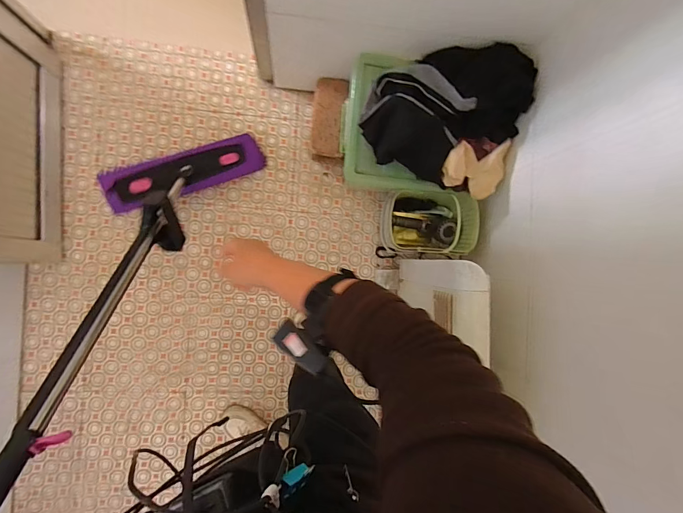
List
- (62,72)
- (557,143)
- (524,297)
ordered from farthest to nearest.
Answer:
(62,72)
(524,297)
(557,143)

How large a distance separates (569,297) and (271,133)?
1.011 meters

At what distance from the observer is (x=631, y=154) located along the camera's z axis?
675 millimetres

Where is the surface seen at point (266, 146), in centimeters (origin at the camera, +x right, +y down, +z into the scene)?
(-25.7, -37.7, 119.6)

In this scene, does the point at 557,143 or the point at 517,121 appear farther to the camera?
the point at 517,121

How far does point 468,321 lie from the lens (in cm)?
76.1

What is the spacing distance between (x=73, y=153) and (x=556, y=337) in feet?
4.986

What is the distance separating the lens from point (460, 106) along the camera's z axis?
87.9 cm

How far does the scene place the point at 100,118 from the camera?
112.8 centimetres

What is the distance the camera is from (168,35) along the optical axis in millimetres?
1434

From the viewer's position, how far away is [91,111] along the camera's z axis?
1121mm

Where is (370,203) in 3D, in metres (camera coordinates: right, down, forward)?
(0.103, -0.188, 1.243)

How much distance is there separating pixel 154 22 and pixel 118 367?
1329mm

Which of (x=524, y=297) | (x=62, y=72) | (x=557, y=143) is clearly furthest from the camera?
(x=62, y=72)

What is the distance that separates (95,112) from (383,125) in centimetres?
93.1

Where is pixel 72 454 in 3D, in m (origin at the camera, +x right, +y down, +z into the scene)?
(-0.887, 0.653, 1.156)

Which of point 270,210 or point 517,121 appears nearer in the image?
point 517,121

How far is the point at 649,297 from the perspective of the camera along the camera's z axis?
65.2 cm

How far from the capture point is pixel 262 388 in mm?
1196

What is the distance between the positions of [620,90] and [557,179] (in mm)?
214

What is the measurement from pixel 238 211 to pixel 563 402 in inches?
42.26

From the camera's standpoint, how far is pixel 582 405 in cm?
78.9

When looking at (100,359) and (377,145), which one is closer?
(377,145)
